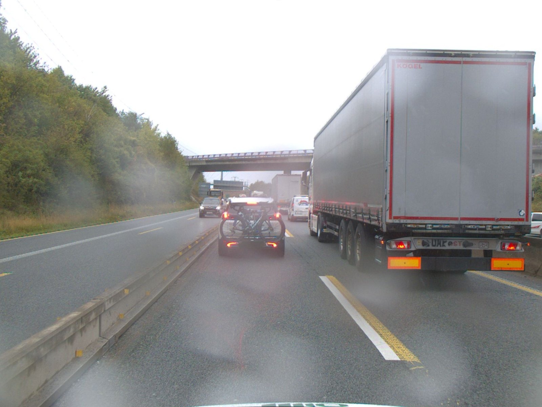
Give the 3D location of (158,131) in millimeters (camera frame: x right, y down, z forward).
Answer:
(-16150, -9795, 78383)

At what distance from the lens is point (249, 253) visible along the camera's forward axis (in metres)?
13.6

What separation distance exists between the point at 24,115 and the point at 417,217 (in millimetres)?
35075

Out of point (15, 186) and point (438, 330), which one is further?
point (15, 186)

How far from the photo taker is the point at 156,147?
7863 cm

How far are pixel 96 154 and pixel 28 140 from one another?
442 inches

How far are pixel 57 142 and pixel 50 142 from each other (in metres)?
0.59

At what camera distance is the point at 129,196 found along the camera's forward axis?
54.2 meters

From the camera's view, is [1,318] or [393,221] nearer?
[1,318]

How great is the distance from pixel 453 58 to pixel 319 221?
40.9 ft

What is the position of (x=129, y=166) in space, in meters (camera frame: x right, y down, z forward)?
(-14.87, -3.68, 57.73)

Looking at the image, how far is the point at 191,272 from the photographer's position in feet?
37.3

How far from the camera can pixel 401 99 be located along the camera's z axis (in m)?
9.05

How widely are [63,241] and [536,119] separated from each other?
1511 cm

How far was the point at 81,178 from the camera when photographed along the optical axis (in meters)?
37.8

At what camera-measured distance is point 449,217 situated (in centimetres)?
909

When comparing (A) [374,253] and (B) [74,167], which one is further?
(B) [74,167]

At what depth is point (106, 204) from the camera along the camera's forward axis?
4632 centimetres

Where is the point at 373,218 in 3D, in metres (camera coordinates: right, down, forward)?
(1.74, 0.24, 9.22)

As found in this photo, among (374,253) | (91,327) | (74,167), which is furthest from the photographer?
(74,167)

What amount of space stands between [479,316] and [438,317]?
554 millimetres

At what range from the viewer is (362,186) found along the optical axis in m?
9.19

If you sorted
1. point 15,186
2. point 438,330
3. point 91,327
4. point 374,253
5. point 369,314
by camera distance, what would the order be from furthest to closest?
point 15,186
point 374,253
point 369,314
point 438,330
point 91,327
